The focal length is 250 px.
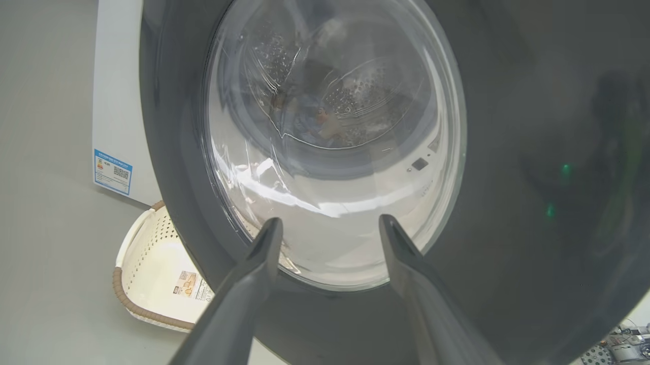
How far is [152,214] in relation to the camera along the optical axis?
1.583ft

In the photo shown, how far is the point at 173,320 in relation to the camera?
0.39 m

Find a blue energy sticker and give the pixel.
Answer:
[113, 171]

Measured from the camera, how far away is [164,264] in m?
0.52

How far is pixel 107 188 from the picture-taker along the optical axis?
0.44 meters
